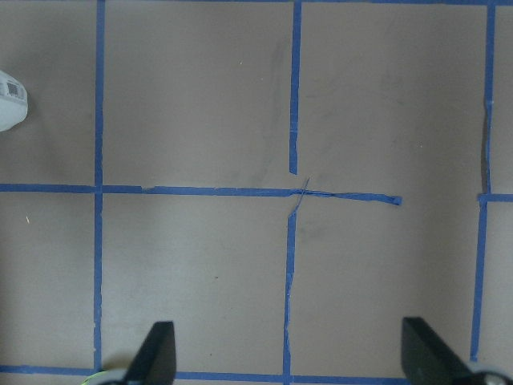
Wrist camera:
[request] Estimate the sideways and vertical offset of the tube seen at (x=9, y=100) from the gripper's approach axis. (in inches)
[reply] 11.5 in to the left, then 5.3 in up.
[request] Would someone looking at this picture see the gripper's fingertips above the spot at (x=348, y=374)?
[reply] Yes.
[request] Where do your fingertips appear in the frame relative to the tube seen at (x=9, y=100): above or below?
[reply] Below.
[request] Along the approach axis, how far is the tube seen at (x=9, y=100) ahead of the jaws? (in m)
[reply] 0.264 m.
